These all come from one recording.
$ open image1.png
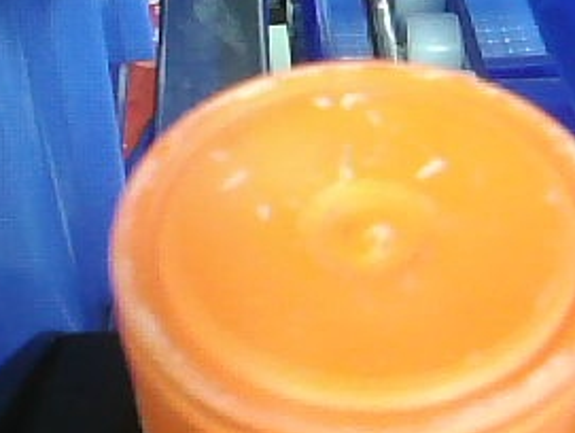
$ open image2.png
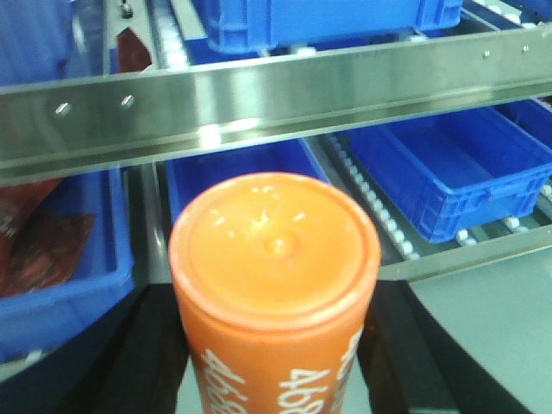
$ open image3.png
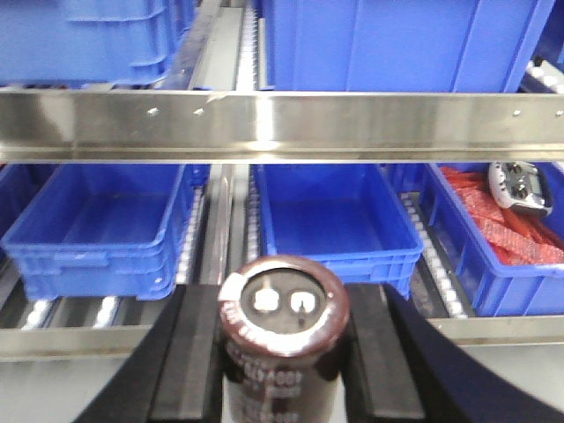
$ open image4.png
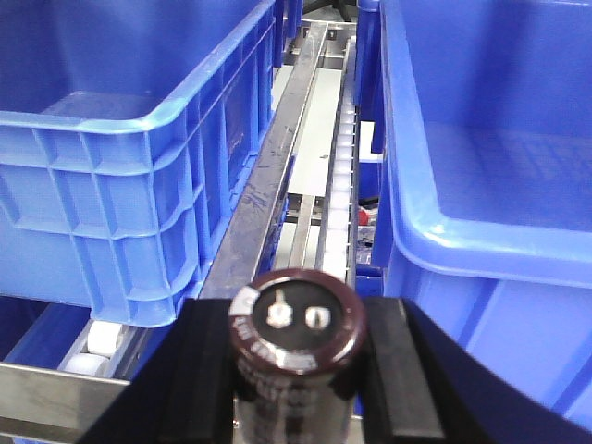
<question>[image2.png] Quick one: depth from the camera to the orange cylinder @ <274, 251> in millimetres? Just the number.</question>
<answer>94</answer>
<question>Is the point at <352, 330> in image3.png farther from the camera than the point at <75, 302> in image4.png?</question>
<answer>no</answer>
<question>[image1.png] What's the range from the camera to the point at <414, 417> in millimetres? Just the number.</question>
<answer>79</answer>
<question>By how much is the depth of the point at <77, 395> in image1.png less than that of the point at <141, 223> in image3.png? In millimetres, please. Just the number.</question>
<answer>1087</answer>
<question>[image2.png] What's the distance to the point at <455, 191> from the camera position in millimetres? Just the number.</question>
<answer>910</answer>
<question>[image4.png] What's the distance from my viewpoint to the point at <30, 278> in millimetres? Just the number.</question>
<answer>335</answer>
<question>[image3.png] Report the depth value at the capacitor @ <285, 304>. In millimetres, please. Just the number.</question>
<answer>97</answer>
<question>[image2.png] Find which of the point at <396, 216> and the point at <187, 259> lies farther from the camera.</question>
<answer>point at <396, 216></answer>
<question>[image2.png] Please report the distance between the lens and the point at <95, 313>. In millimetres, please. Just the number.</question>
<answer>760</answer>
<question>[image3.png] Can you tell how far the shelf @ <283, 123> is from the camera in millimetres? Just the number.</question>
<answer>579</answer>
